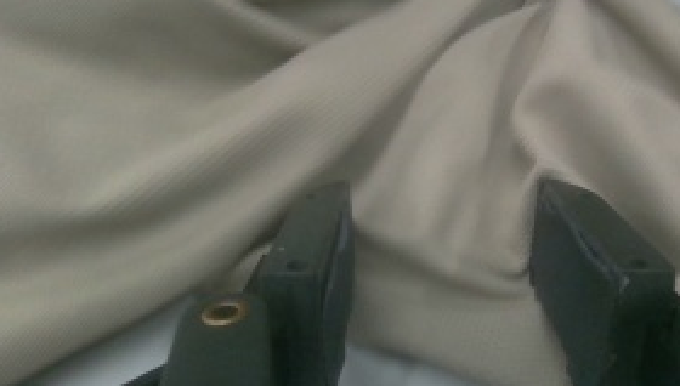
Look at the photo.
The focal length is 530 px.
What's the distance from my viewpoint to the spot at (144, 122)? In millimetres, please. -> approx. 115 mm
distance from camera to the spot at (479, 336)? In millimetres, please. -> approx. 88 mm
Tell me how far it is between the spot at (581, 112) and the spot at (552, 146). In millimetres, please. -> approx. 9 mm
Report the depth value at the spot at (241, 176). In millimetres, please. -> approx. 102 mm
